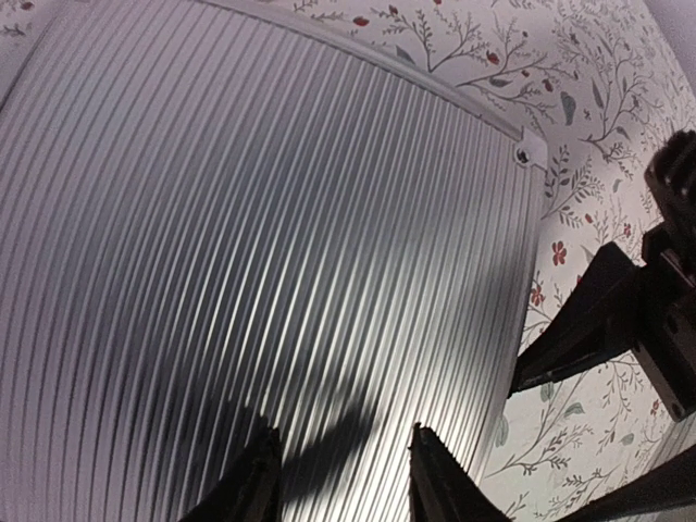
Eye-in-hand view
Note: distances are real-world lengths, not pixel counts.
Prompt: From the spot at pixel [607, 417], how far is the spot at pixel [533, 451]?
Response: 0.091 m

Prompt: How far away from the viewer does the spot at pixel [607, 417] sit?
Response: 0.226 m

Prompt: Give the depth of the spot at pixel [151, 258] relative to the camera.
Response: 0.089 m

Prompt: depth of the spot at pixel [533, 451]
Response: 0.199 m

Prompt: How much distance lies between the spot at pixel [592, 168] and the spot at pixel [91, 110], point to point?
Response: 0.309 m

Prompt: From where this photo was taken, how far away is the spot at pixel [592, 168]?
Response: 0.239 m

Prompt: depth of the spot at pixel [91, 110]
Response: 0.086 m

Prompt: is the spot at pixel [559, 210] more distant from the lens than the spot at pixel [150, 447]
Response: yes

